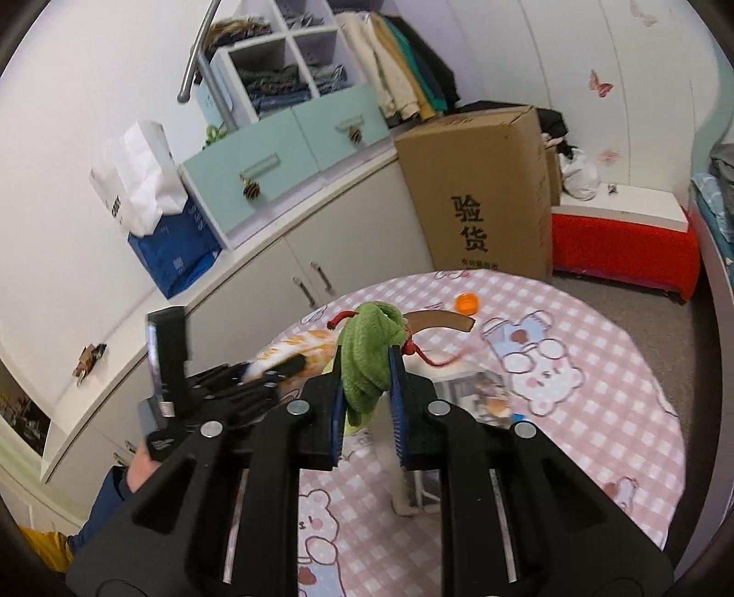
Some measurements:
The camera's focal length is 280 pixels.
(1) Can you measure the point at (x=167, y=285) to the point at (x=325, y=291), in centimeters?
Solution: 47.6 cm
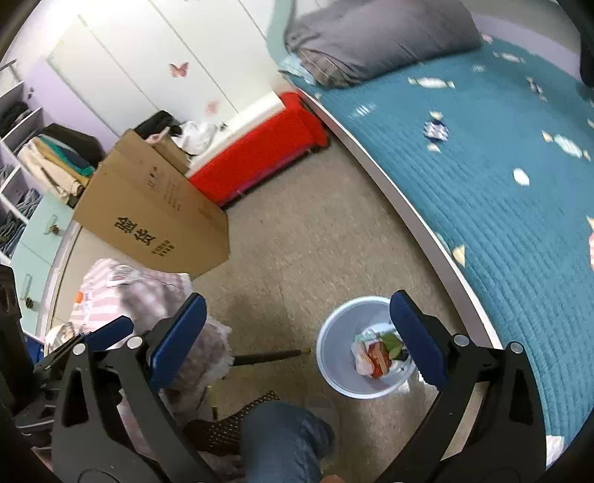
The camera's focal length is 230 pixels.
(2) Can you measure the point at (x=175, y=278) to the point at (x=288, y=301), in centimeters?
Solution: 59.8 cm
